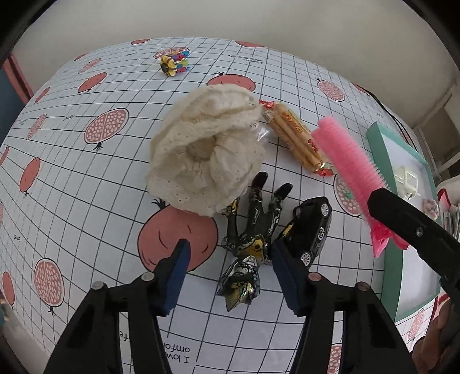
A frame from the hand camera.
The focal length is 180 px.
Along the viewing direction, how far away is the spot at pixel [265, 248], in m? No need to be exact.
Roughly 0.12 m from the viewpoint.
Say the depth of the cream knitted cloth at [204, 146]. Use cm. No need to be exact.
I'd say 11 cm.
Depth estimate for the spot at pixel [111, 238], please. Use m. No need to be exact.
Estimated at 0.13 m.
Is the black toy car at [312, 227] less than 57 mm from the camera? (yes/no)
no
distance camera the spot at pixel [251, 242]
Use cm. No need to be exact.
About 12 cm.
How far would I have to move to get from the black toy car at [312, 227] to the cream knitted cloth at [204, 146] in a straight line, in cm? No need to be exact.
I'd say 10 cm.
